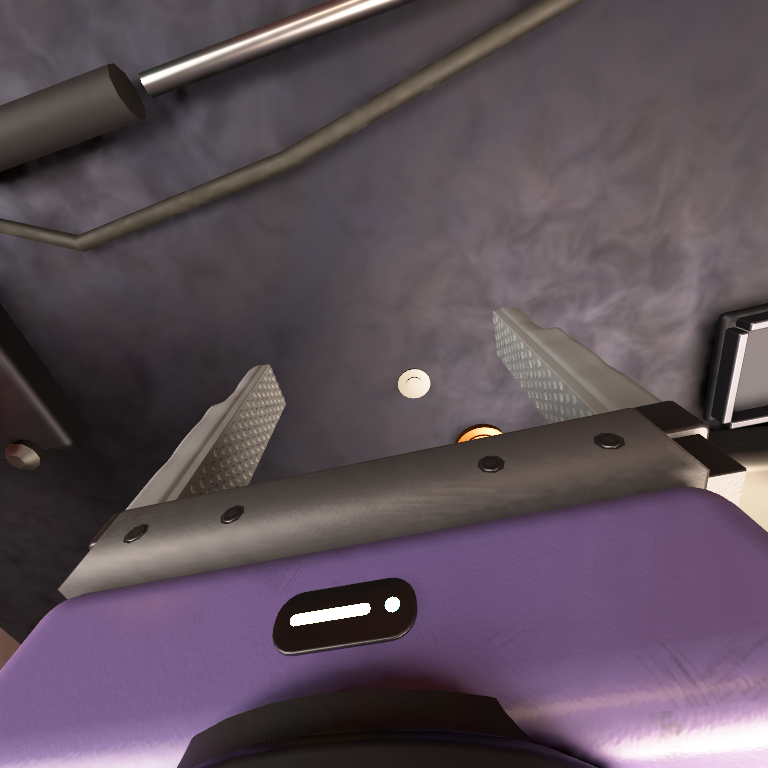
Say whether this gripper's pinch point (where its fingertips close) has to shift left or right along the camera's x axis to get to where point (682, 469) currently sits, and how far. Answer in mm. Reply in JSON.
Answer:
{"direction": "right", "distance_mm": 46}

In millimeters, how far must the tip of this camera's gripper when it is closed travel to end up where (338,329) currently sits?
295

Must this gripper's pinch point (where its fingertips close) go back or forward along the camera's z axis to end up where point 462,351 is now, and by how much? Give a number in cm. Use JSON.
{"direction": "forward", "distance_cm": 29.8}

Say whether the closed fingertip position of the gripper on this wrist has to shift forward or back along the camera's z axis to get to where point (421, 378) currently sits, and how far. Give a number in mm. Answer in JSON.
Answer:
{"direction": "forward", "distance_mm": 312}

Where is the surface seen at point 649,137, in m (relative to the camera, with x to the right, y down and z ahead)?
(0.271, -0.251, 0.379)

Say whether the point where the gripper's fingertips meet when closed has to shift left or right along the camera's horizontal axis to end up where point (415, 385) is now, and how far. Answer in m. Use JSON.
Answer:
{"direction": "right", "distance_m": 0.043}

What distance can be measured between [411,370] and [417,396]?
0.132 ft

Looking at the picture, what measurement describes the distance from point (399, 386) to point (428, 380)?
0.04 m

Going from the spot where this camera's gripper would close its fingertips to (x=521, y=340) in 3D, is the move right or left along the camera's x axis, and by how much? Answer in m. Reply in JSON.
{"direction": "right", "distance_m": 0.052}

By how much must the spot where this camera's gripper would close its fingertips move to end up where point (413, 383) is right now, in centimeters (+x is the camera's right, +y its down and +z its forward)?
(4.0, 1.1, 31.2)

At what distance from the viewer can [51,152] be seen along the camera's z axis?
362 millimetres

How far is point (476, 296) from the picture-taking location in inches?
17.77

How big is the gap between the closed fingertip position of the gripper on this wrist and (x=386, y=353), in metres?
0.30

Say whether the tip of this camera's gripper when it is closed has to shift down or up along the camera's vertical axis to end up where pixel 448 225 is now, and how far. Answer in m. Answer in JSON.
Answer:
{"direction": "up", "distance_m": 0.165}

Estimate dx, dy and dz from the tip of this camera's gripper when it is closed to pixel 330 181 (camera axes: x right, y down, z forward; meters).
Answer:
(-0.057, -0.203, 0.210)

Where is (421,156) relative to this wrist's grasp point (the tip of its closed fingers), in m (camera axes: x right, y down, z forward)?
(0.039, -0.224, 0.200)

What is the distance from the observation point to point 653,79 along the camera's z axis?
35.8 cm

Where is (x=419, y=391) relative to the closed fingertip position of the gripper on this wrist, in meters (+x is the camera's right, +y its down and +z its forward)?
(0.049, 0.022, 0.321)

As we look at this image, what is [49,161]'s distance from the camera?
0.39 metres

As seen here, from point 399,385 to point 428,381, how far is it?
0.04m
